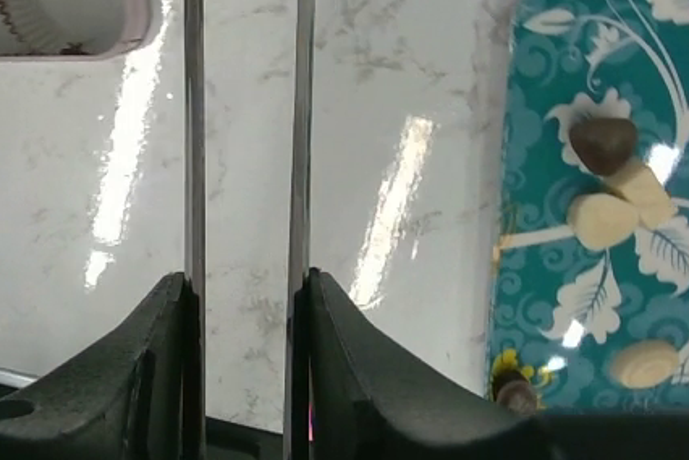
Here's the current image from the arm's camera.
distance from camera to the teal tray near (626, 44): 13 in
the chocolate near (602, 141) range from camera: 13 in
